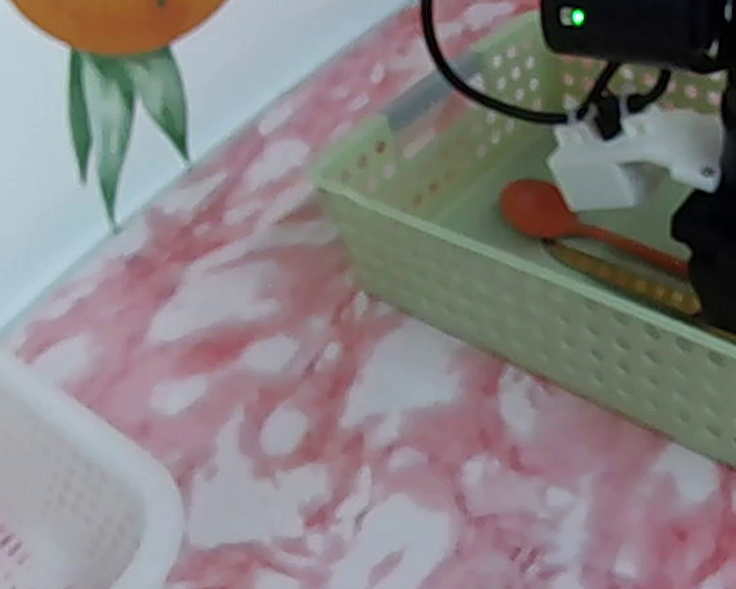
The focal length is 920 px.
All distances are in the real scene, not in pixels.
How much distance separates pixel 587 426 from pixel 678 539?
0.07m

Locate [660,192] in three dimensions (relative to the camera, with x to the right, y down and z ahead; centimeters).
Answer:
(17.1, -6.1, 52.4)

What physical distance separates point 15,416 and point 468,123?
1.030 feet

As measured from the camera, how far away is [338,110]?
685mm

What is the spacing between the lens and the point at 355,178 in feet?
1.62

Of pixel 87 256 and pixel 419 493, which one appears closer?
pixel 419 493

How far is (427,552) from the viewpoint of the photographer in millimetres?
388

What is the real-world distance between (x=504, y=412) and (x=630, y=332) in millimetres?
93

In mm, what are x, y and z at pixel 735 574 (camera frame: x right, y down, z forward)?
(148, 115, 343)

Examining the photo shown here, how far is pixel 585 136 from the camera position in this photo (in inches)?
16.78

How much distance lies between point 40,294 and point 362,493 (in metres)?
0.30

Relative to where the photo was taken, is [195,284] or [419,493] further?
[195,284]

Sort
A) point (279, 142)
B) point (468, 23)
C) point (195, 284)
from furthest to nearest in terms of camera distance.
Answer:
point (468, 23), point (279, 142), point (195, 284)

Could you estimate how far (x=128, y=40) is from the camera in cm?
62.5

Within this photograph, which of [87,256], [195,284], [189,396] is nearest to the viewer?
[189,396]

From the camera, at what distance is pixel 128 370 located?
0.52m

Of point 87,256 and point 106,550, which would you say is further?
point 87,256

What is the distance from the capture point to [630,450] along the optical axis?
0.40 metres

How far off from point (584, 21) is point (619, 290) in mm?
182

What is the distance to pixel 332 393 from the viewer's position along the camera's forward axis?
0.47 metres

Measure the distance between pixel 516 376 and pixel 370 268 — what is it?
97 millimetres

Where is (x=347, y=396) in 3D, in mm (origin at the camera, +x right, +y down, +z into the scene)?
(-11, 51, 467)

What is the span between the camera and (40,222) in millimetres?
613
